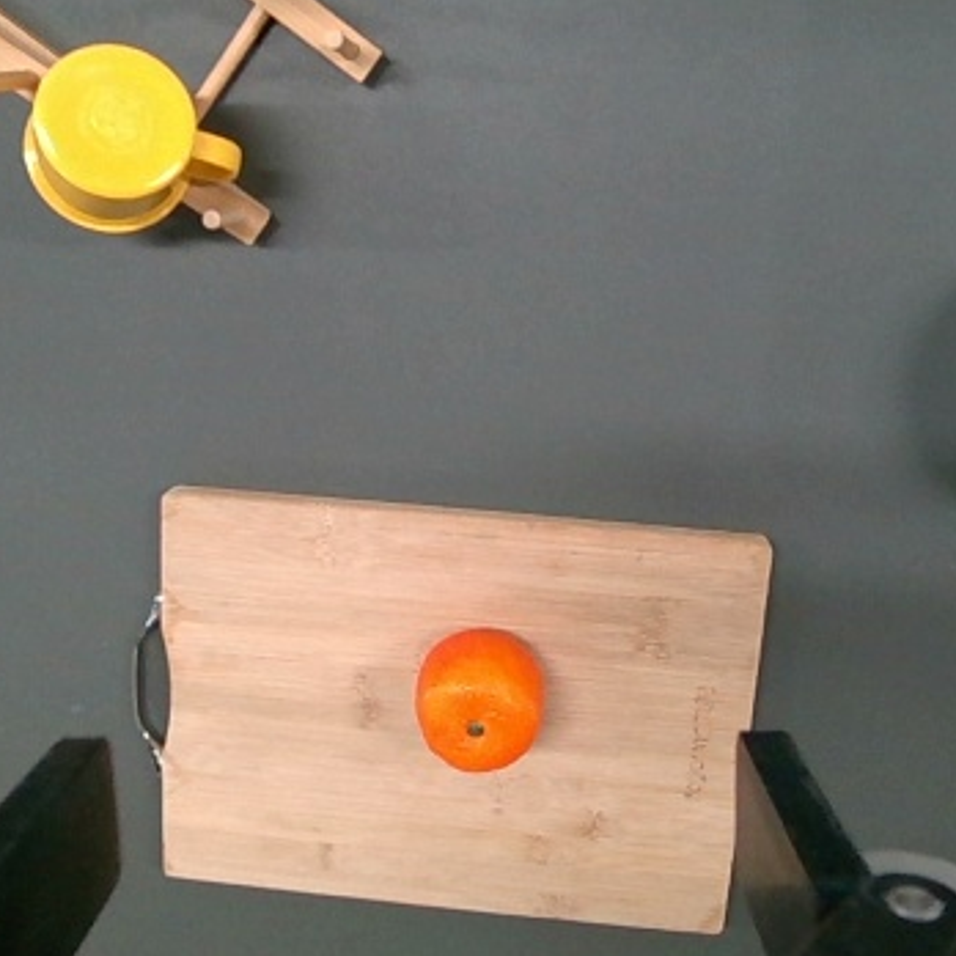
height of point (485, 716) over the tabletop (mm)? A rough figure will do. Roughly 68 millimeters
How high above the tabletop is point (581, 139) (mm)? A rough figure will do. Roughly 0 millimeters
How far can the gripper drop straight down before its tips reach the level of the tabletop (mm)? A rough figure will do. Roughly 410 millimeters
